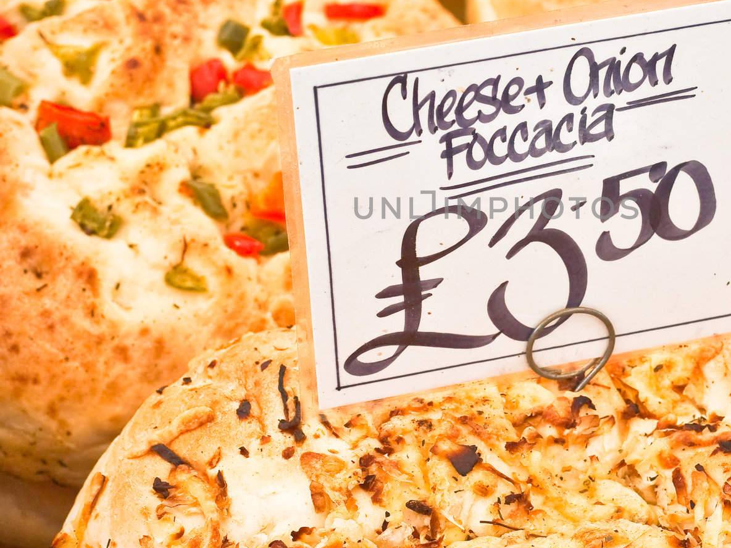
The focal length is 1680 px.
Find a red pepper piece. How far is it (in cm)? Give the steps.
Pixel: (73, 124)
Opposite edges: (37, 112), (108, 136)
Span in the image = √((108 - 37)² + (136 - 112)²) = 75 px
True span ≈ 2.5 cm
Distance from the camera = focal length · true span / span in the image = 1680 · 2.5 / 75 = 56.0 cm
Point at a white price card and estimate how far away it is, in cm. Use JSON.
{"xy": [539, 186], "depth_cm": 47.3}
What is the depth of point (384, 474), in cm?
46.9
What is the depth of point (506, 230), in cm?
47.5
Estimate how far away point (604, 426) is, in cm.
48.6
